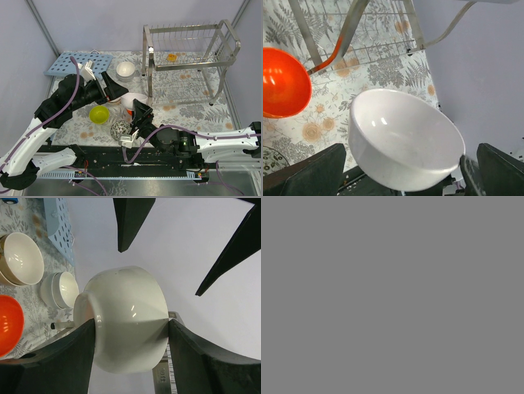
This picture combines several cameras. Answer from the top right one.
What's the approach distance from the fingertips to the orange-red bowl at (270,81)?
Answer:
19.9cm from the fingertips.
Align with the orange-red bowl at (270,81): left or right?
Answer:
The answer is left.
